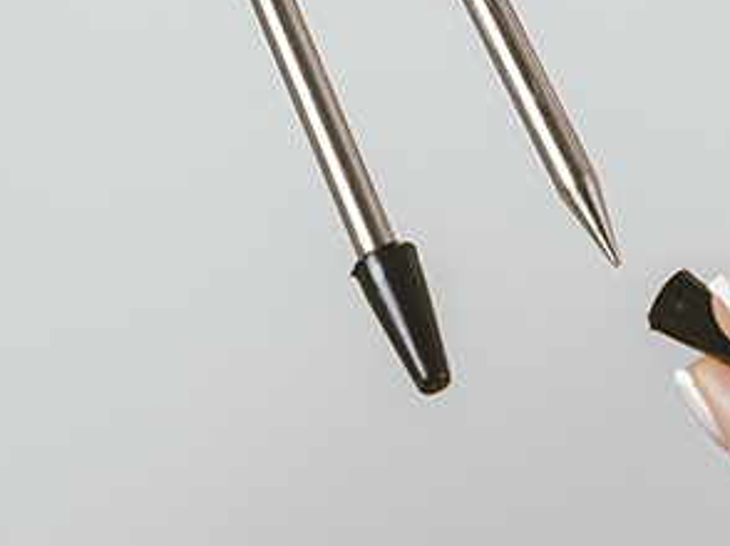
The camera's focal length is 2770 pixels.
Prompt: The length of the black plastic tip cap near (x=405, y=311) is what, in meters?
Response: 0.018 m

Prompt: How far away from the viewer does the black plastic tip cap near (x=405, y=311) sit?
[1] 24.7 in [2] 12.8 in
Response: [2]

